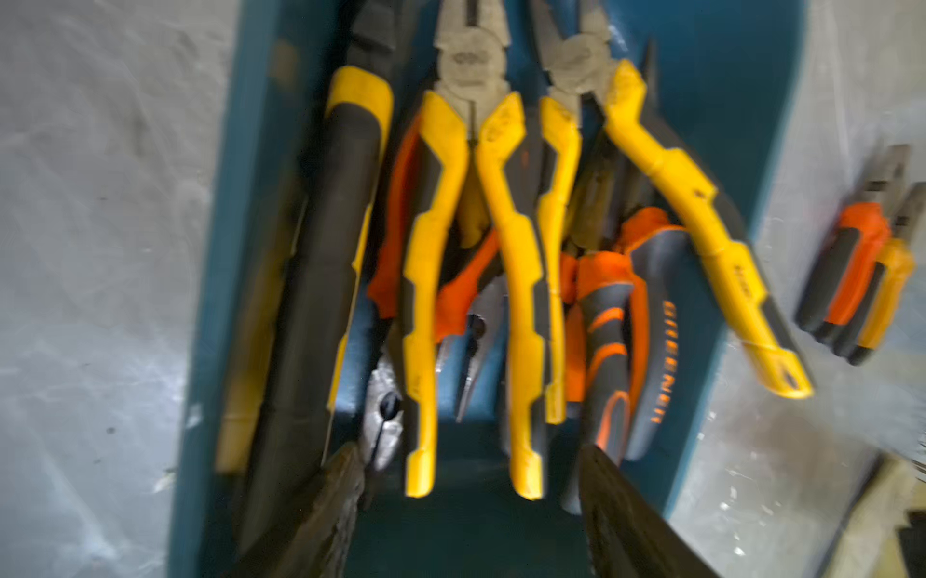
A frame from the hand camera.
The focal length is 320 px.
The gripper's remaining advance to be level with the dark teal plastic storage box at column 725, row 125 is 8.0 cm.
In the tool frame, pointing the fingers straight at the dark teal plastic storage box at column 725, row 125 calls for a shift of 10.4 cm right and 8.1 cm up.
